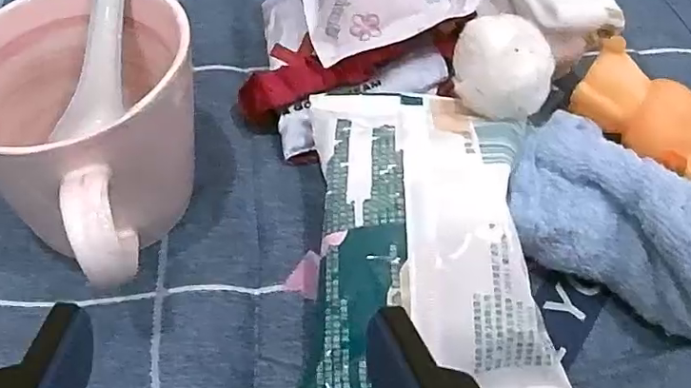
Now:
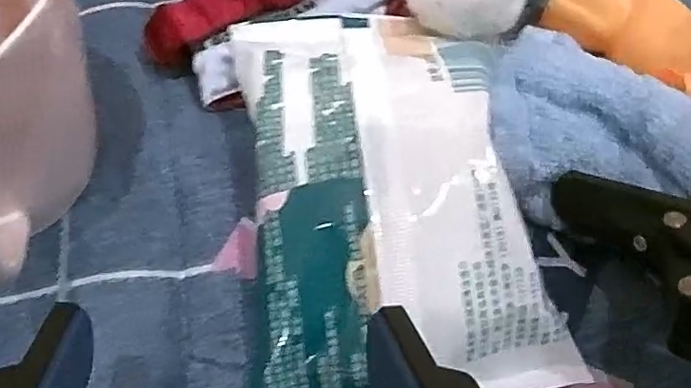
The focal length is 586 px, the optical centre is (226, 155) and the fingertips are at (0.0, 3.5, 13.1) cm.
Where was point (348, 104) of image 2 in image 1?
[399, 167]
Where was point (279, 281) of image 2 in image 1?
[334, 299]
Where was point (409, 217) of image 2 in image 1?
[438, 258]
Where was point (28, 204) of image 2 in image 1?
[138, 225]
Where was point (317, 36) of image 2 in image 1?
[380, 110]
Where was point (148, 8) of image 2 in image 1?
[243, 73]
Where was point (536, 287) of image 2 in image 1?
[532, 318]
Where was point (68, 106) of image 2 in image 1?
[177, 150]
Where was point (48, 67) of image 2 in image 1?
[169, 118]
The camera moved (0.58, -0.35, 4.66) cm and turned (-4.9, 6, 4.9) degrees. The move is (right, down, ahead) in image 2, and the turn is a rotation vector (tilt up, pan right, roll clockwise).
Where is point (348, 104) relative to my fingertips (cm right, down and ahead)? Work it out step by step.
In image 1: (399, 167)
Lens distortion: too large to triangulate
Estimated depth ≈ 16.4 cm
Right of the camera = (x - centre x) × depth / focal length = (348 - 226) × 16.4 / 586 = 3.4 cm
Down from the camera = (y - centre y) × depth / focal length = (104 - 155) × 16.4 / 586 = -1.4 cm
Offset = (right, down, depth) - fingertips = (3.4, -1.4, 16.4) - (0.0, 3.5, 13.1) = (3.4, -4.9, 3.3) cm
Between the fingers? no
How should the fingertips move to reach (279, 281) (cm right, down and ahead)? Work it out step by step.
In image 1: (334, 299)
Lens distortion: too large to triangulate
Estimated depth ≈ 14.7 cm
Right of the camera = (x - centre x) × depth / focal length = (279 - 226) × 14.7 / 586 = 1.3 cm
Down from the camera = (y - centre y) × depth / focal length = (281 - 155) × 14.7 / 586 = 3.2 cm
Offset = (right, down, depth) - fingertips = (1.3, 3.2, 14.7) - (0.0, 3.5, 13.1) = (1.3, -0.3, 1.6) cm
Between the fingers? no
